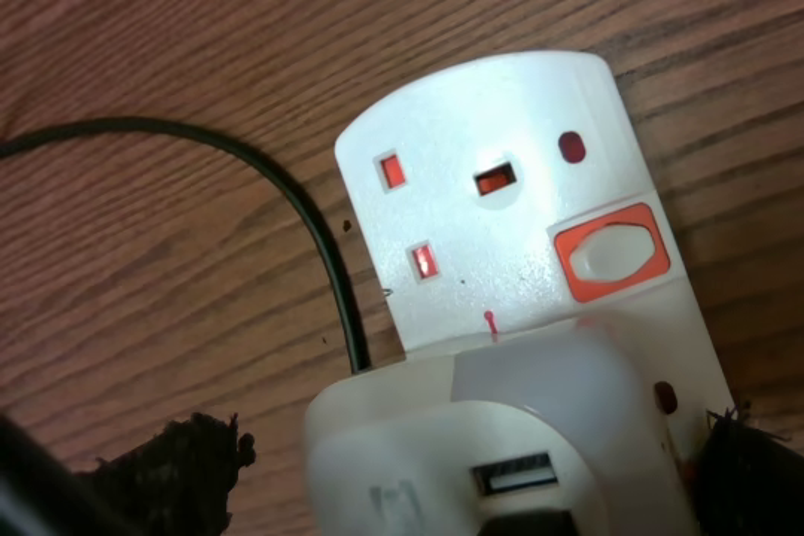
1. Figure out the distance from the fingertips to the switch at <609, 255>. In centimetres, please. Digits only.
4.7
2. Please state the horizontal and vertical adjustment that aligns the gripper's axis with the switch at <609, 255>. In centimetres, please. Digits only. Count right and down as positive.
[2.8, -3.2]
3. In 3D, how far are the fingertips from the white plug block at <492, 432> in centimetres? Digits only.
2.3
